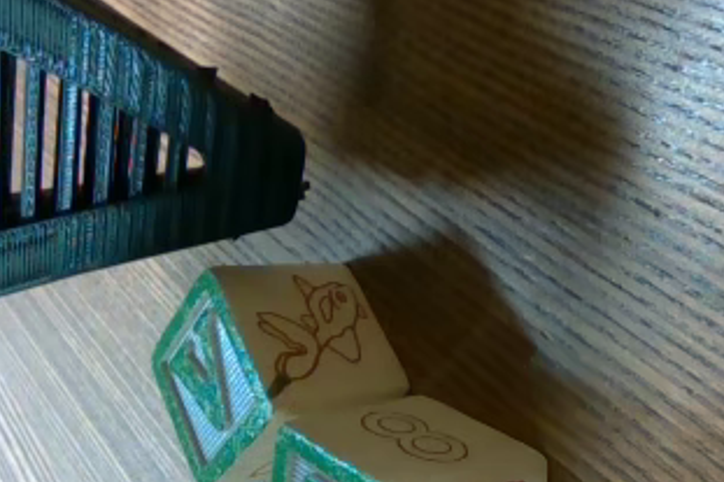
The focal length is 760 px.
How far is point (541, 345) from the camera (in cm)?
11.7
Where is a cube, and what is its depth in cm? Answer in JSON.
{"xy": [271, 350], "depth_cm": 12.2}
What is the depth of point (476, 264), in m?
0.12
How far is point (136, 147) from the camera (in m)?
0.11
